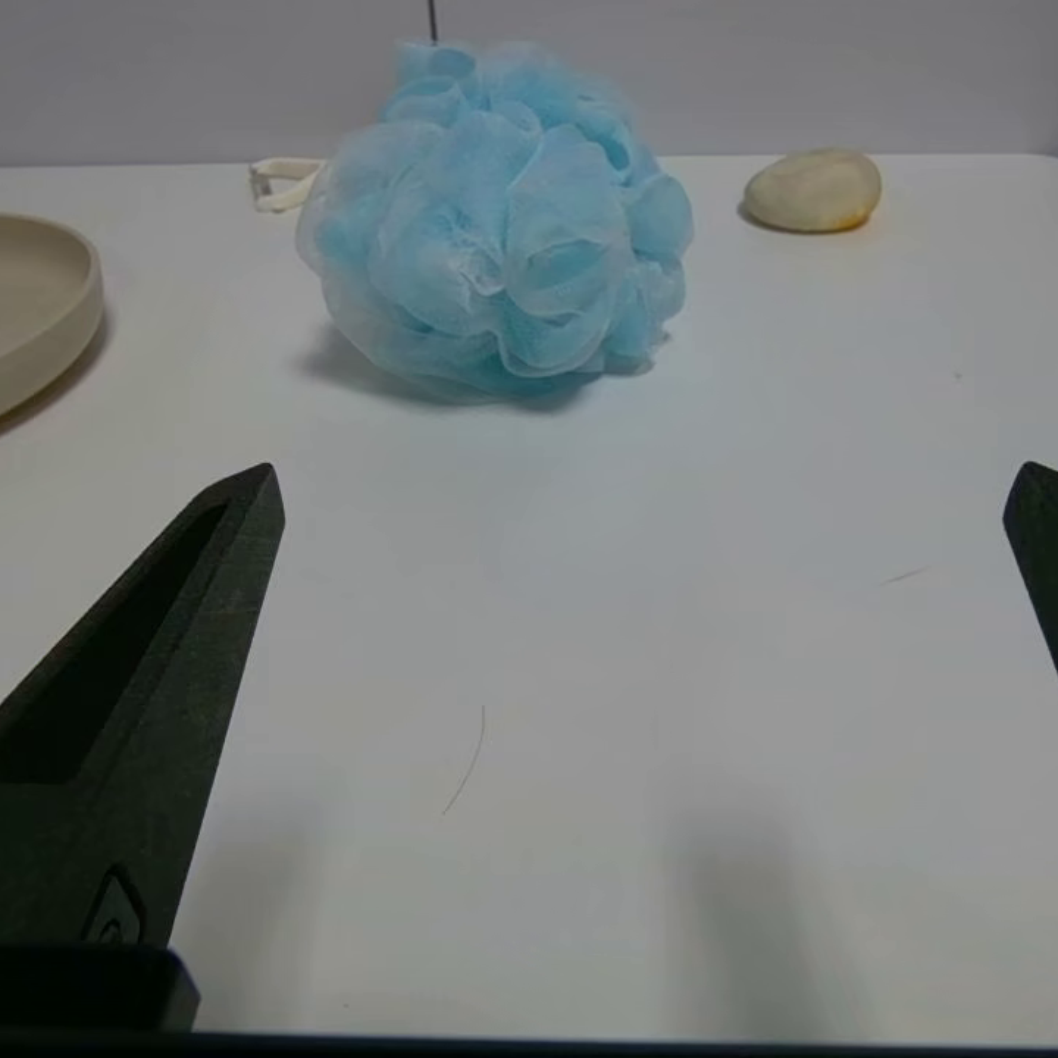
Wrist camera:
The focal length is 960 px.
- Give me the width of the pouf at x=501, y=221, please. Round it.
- 5 inches
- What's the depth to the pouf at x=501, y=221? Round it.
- 12 inches
